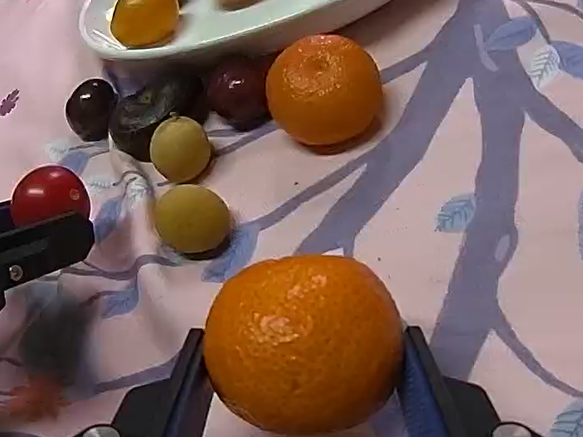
Prompt: I need the width of the small yellow fruit near (192, 219). Use a full sentence.
Response: The span of the small yellow fruit near (192, 219) from edge to edge is 26 mm.

Prompt: I want the one farther from the camera, the white oval plate near (340, 2) or the small yellow fruit near (192, 219). Use a full sentence.
Response: Checking the white oval plate near (340, 2) against the small yellow fruit near (192, 219), the farther from the camera turns out to be the white oval plate.

